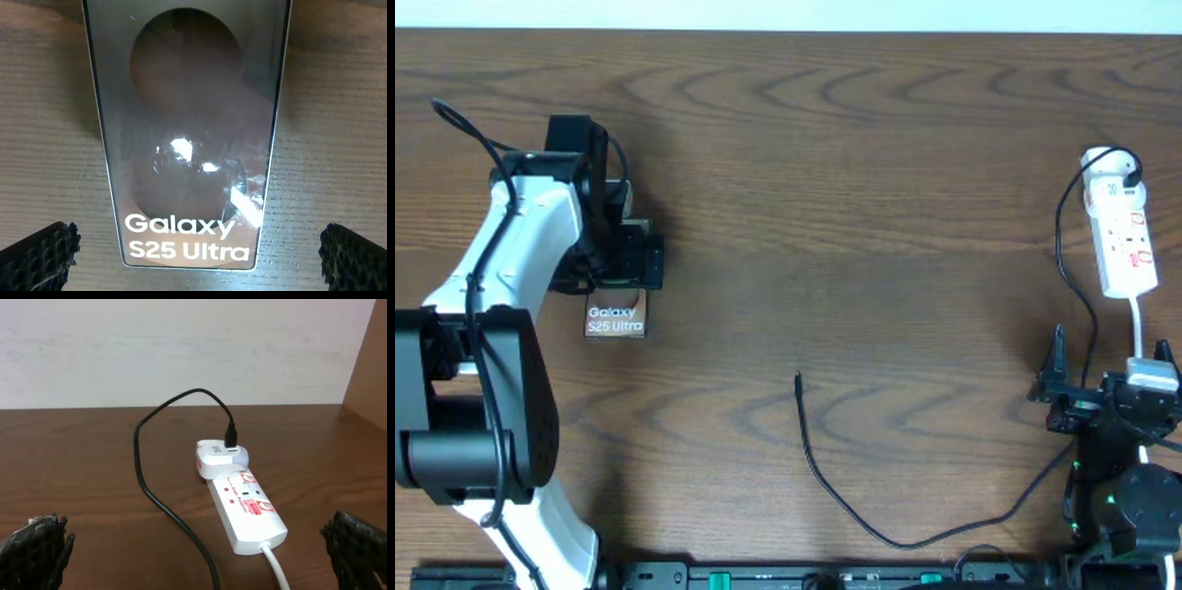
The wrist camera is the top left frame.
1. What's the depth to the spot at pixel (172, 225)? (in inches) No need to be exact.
I'd estimate 5 inches.
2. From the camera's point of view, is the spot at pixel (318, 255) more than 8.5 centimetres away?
Yes
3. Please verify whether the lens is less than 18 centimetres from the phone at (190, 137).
Yes
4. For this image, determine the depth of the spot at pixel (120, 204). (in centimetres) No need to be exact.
Maybe 13 centimetres.
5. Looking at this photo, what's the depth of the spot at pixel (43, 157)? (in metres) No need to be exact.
It's about 0.13 metres away.
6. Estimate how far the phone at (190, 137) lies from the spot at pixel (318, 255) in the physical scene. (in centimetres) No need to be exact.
Around 11 centimetres.
